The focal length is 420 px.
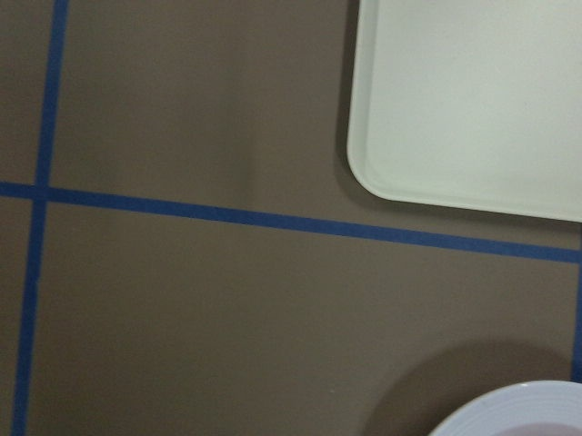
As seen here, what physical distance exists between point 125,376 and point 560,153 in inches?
14.03

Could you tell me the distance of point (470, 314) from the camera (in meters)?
0.312

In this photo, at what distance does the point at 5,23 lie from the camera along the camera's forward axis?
0.300m

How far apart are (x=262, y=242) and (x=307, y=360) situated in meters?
0.091

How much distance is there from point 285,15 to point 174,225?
17.3 cm

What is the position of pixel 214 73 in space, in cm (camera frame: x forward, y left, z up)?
(30.7, 5.6, 10.7)

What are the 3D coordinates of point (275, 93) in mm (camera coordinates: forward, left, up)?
(308, 11, 93)

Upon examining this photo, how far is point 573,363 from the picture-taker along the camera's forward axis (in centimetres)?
31.5

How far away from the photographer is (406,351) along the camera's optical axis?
0.308 metres

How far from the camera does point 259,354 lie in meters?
0.304

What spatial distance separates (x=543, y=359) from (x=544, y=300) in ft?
0.144

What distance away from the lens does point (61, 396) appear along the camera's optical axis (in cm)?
29.6

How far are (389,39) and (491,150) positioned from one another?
111 mm

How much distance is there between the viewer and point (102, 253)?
11.80 inches

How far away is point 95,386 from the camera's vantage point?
0.297 m

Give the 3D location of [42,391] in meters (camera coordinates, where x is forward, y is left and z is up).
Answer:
(0.295, 0.175, -0.120)

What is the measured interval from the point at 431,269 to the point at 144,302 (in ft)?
0.685

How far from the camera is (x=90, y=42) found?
30.3 centimetres
